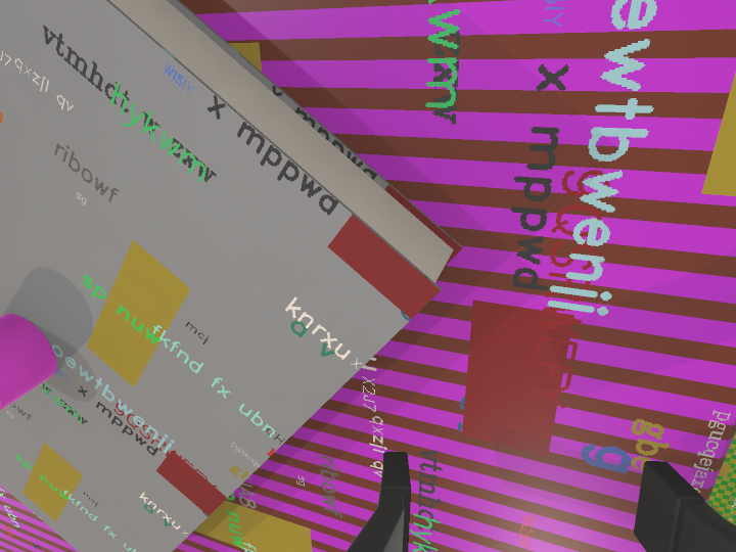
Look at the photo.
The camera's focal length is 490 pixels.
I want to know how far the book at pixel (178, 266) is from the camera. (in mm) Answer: 137
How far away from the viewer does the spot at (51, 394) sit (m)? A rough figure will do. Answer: 0.19
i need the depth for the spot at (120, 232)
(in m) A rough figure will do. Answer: 0.14
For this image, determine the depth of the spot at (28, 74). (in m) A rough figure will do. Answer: 0.13
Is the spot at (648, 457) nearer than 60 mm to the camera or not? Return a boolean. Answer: false
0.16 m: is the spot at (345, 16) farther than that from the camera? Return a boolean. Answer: false
